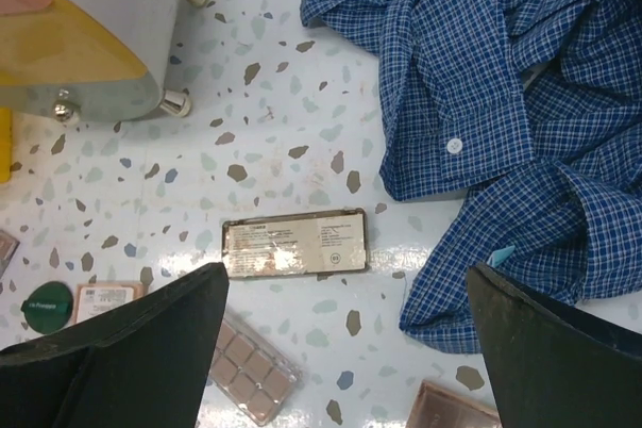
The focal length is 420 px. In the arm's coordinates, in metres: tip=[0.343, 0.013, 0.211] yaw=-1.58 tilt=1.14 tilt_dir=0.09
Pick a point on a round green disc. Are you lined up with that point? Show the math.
Round green disc: pixel (48, 307)
Where the gripper would land if lowered straight down: (399, 302)
Gap right in the picture ≈ -0.340 m
Gap up in the picture ≈ 0.003 m
Picture right, in the arm's axes = (cos(yaw), sin(yaw)) = (cos(-1.58), sin(-1.58)) = (-0.009, -1.000)
Picture up, in the arm's axes = (-sin(yaw), cos(yaw)) = (1.000, -0.009)
Move = gap right × picture right + gap up × picture up = -0.340 × (-0.009, -1.000) + 0.003 × (1.000, -0.009) = (0.006, 0.340) m
Goal = tip + move = (0.343, 0.013) + (0.006, 0.340) = (0.349, 0.353) m
Length of the move = √(0.006² + 0.340²) = 0.340 m
Lined up (within 0.02 m)? 0.340 ≥ 0.02, so no
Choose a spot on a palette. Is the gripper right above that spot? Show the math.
Palette: pixel (249, 369)
Where the gripper would land if lowered straight down: (399, 302)
Gap right in the picture ≈ -0.128 m
Gap up in the picture ≈ -0.050 m
Picture right, in the arm's axes = (cos(yaw), sin(yaw)) = (cos(-1.58), sin(-1.58)) = (-0.009, -1.000)
Picture up, in the arm's axes = (-sin(yaw), cos(yaw)) = (1.000, -0.009)
Move = gap right × picture right + gap up × picture up = -0.128 × (-0.009, -1.000) + (-0.050) × (1.000, -0.009) = (-0.049, 0.128) m
Goal = tip + move = (0.343, 0.013) + (-0.049, 0.128) = (0.294, 0.141) m
Length of the move = √((-0.049)² + 0.128²) = 0.137 m
Lined up (within 0.02 m)? 0.137 ≥ 0.02, so no
